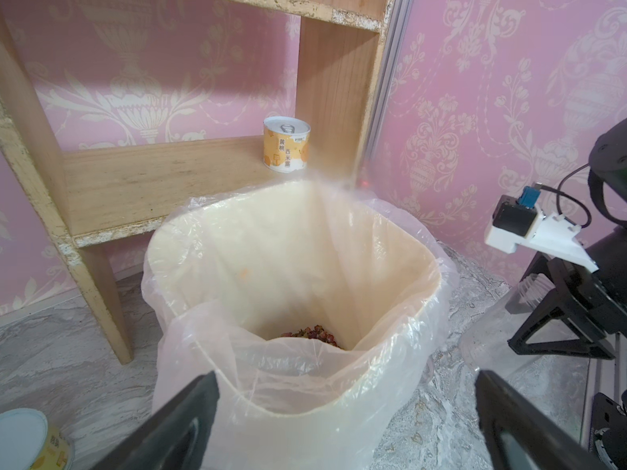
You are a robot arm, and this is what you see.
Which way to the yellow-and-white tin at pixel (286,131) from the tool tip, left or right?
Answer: left
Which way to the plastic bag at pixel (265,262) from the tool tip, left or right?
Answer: left
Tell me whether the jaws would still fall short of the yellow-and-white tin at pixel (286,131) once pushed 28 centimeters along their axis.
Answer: yep
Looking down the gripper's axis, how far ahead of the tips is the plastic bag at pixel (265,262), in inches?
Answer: 8.9 inches
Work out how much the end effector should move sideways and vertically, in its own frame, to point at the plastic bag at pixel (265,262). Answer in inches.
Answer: 4.0 inches left, 3.8 inches down
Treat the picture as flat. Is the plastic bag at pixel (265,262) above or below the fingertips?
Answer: above
